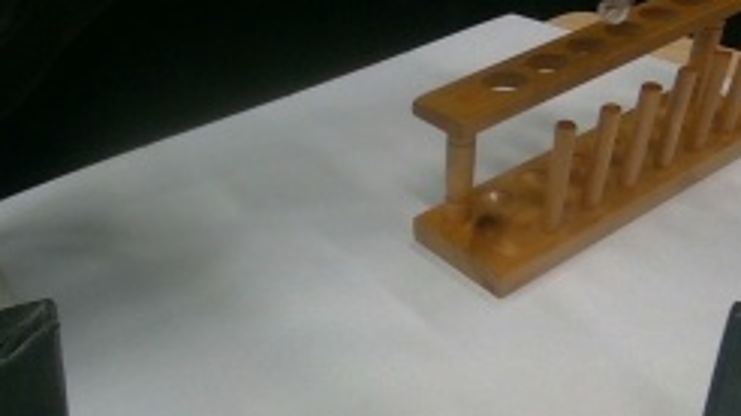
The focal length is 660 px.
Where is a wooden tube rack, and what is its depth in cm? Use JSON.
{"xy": [510, 224], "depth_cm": 34.6}
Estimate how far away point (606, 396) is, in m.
0.274
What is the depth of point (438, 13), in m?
1.439
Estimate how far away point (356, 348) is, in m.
0.311
